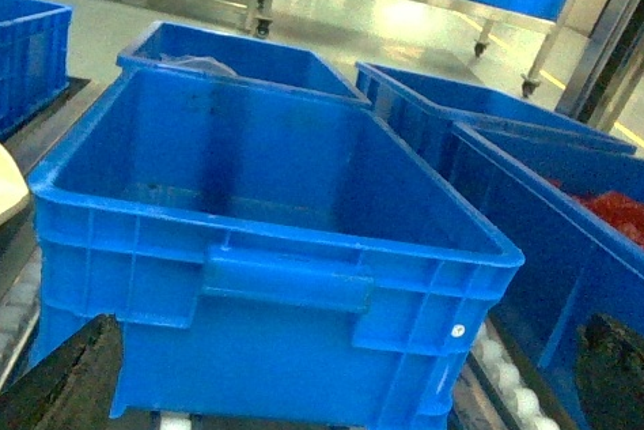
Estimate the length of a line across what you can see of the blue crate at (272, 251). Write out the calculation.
Physical size ≈ 30.1 cm
Endpoints: (37, 232), (512, 272)
Apparent size = sqrt((512 - 37)^2 + (272 - 232)^2) = 477 px
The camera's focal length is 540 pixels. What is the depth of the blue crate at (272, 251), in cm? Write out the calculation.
Depth = focal length * physical size / apparent size = 540 * 30.1 / 477 = 34.1 cm
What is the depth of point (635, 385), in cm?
8.0
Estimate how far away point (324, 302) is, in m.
0.331
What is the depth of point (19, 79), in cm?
84.8
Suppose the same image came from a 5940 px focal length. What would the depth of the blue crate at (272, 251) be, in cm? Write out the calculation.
Depth = focal length * physical size / apparent size = 5940 * 30.1 / 477 = 374.8 cm
